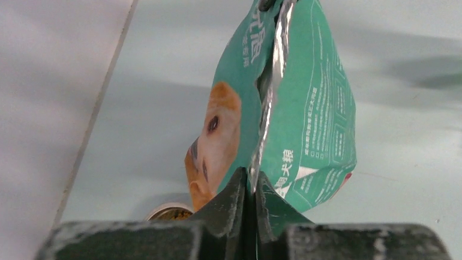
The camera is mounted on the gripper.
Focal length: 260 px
Seen from the wrist camera, the teal bag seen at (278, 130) is offset from the fingertips by 0.018 metres right.
The teal bag has a depth from the camera of 0.165 metres.
